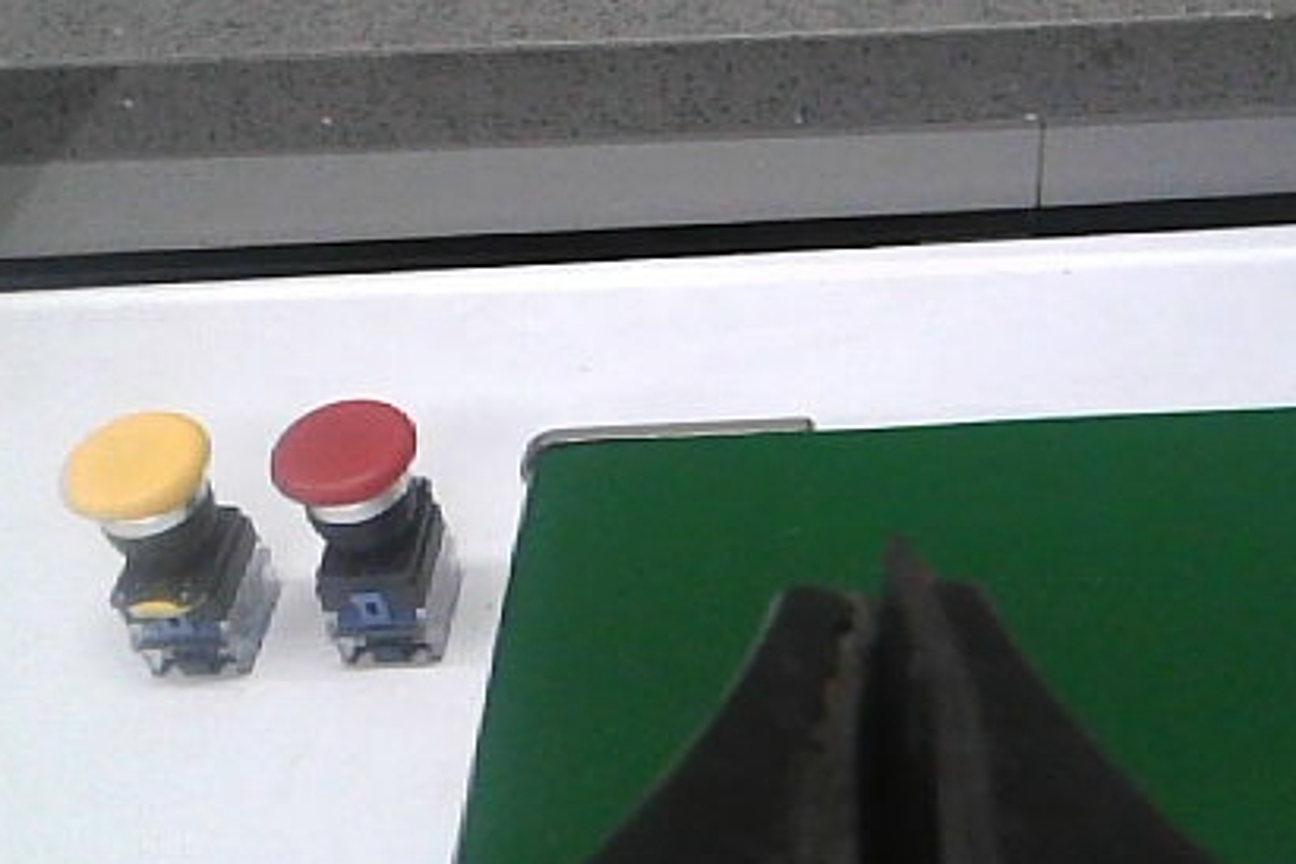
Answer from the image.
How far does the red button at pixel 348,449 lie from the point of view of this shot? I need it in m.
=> around 0.42 m
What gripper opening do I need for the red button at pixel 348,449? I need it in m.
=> around 0.04 m
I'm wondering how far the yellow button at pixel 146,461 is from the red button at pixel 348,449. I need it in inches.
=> around 2 in
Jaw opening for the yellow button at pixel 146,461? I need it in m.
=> around 0.04 m
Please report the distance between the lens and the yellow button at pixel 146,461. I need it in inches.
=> around 16 in
